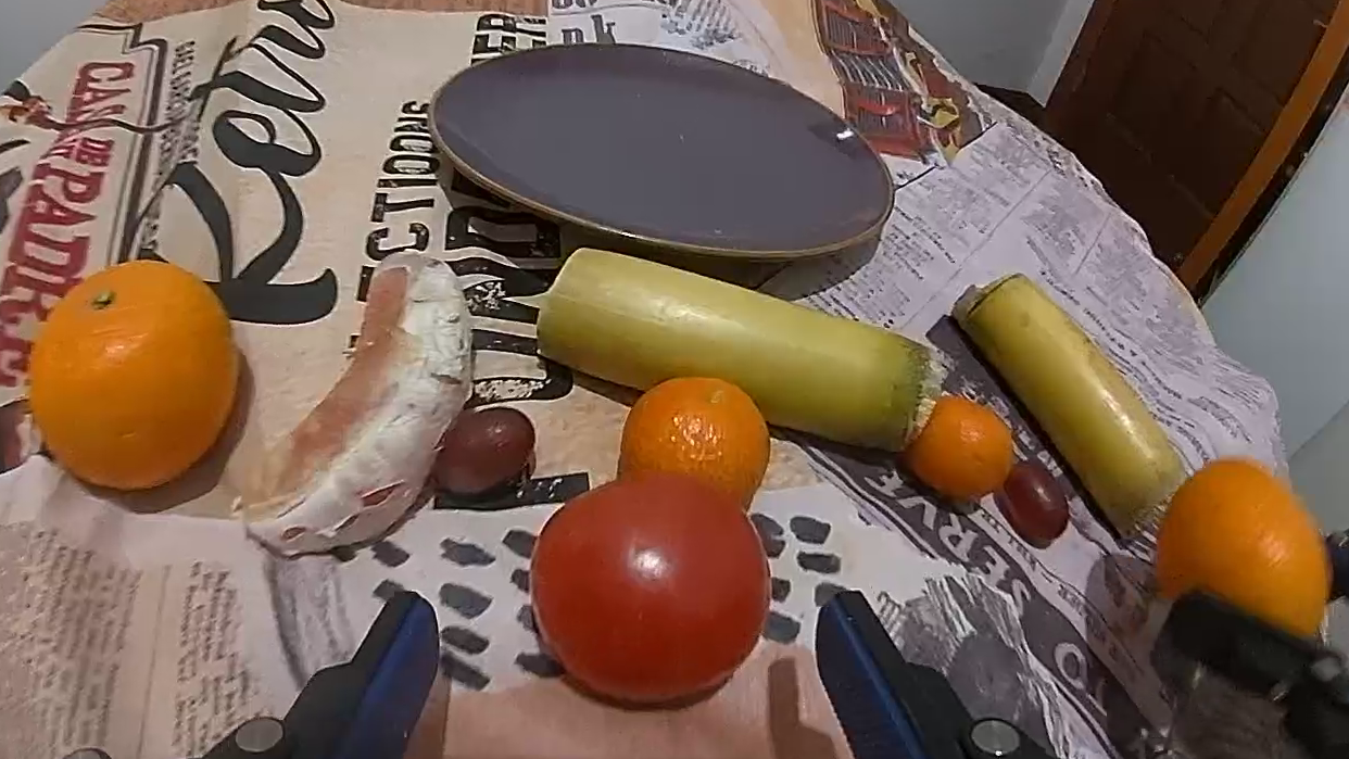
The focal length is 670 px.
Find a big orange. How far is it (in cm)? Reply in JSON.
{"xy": [137, 354], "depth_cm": 13.3}
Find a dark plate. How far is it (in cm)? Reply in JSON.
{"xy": [662, 148], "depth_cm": 26.7}
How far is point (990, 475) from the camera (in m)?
0.172
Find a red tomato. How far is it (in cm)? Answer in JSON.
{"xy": [650, 570], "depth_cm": 11.8}
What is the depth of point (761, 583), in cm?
12.9
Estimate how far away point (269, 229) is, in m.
0.211
